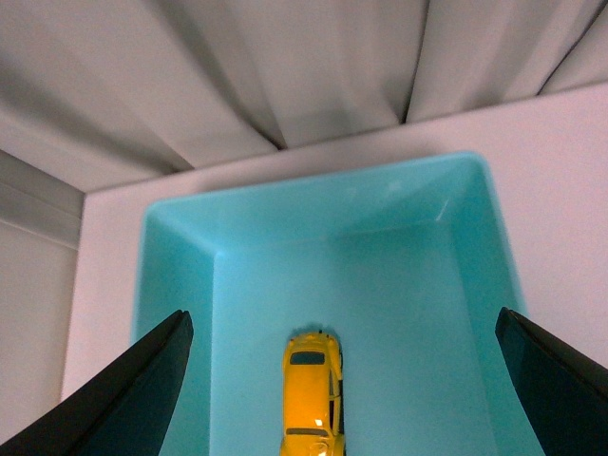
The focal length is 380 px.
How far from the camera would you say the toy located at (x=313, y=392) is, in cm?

approx. 27.3 centimeters

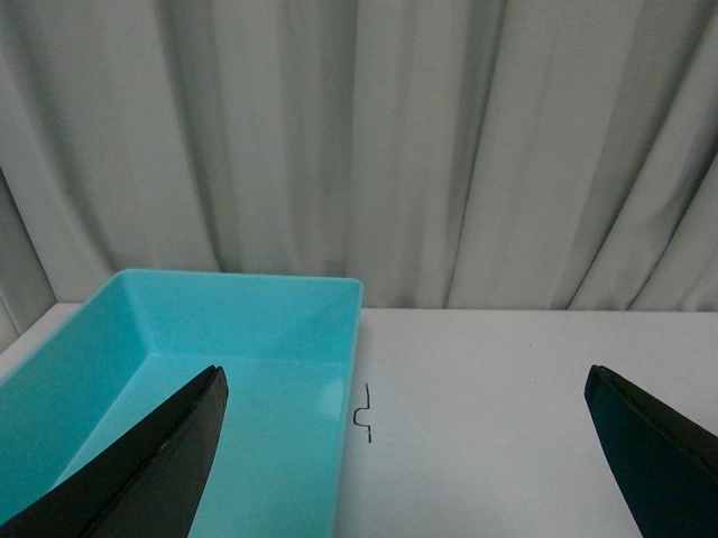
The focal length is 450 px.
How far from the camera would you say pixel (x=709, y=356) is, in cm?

approx. 50.0 centimeters

